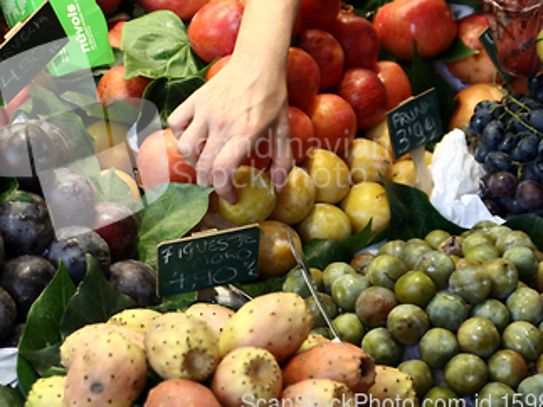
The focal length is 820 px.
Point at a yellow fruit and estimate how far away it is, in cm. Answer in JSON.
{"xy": [325, 224], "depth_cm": 80.0}
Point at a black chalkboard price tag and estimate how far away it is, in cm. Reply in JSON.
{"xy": [26, 51], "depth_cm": 73.8}
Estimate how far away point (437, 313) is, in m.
0.639
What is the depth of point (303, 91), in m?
0.833
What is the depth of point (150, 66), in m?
0.859
